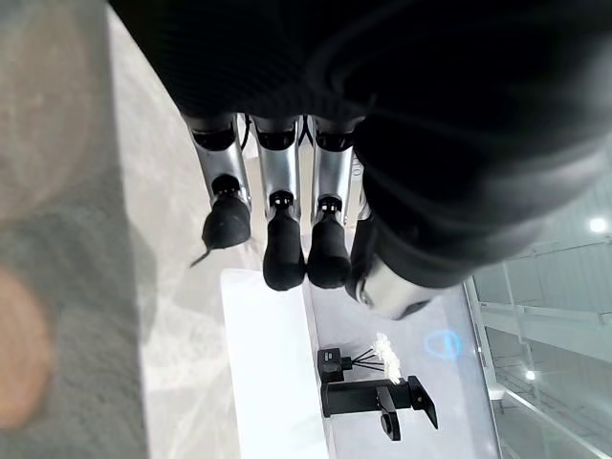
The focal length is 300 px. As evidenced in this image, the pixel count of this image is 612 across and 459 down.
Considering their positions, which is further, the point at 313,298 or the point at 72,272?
the point at 313,298

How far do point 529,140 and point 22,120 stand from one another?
24.6 cm

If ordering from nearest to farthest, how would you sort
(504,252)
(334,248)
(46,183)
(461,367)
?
(504,252)
(334,248)
(46,183)
(461,367)

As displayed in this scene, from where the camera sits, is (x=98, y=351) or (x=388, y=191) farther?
(x=98, y=351)

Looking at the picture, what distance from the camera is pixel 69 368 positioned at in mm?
154

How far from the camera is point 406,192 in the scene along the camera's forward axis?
65 mm

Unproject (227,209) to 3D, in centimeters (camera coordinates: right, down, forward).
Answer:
(-3.4, -1.5, 12.1)

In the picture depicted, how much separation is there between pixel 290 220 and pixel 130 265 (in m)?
0.087

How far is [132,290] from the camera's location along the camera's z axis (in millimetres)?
154

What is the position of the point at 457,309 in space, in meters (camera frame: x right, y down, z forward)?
(0.283, 0.120, 0.580)

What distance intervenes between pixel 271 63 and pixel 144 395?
0.158 m

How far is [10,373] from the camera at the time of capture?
0.158m

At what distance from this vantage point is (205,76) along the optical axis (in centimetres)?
6.8

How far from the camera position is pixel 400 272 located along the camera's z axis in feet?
0.294

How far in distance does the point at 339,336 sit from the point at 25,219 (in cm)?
51.5

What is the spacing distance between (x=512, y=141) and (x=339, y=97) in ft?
0.114

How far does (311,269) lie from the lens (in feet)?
0.414

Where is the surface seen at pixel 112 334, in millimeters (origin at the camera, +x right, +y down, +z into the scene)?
(-101, 44, 153)

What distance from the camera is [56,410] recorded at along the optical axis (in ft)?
0.503

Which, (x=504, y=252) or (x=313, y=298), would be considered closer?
(x=504, y=252)

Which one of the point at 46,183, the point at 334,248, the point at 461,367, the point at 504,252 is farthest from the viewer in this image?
the point at 461,367

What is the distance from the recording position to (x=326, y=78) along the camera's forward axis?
0.197 feet

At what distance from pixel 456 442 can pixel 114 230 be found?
0.659 metres
